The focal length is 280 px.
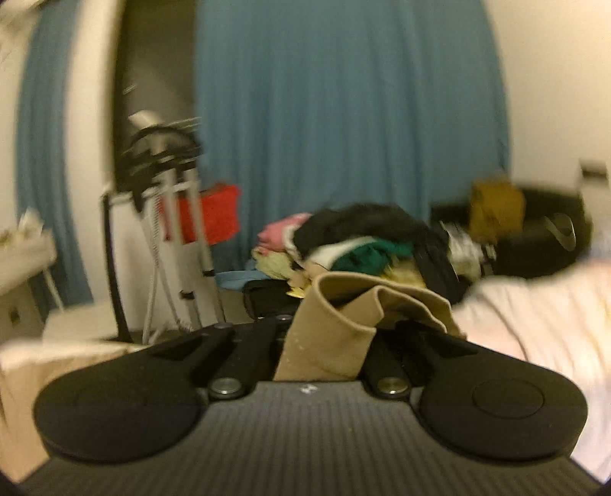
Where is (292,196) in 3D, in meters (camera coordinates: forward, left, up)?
(1.368, 0.091, 0.203)

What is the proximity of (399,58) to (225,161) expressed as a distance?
1.055 metres

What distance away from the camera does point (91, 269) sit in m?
1.347

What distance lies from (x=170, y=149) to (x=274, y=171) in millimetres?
575

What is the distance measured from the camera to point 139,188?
1.267 metres

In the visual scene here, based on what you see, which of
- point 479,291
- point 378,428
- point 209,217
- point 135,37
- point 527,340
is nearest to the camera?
point 378,428

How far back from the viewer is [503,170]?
1.473 meters

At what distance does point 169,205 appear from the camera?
0.770 m

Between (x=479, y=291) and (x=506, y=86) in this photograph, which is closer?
(x=479, y=291)

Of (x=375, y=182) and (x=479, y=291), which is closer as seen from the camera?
(x=479, y=291)

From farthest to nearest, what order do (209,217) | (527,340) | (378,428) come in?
(209,217)
(527,340)
(378,428)

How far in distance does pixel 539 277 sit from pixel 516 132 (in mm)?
1088

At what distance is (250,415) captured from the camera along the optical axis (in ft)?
0.158

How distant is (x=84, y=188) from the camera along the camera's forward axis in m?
1.254

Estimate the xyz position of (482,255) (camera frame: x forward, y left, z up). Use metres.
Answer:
(1.039, -0.723, -0.072)

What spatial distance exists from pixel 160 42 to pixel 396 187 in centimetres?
164.7

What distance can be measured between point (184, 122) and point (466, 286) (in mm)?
1578

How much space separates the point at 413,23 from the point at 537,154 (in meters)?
1.032

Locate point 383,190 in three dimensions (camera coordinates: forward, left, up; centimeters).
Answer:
(141.4, -37.2, 24.6)

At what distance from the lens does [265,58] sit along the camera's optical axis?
1.163 metres

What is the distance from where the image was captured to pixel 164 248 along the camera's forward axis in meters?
1.374

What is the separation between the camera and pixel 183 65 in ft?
4.260

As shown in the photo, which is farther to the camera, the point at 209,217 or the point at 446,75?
the point at 446,75
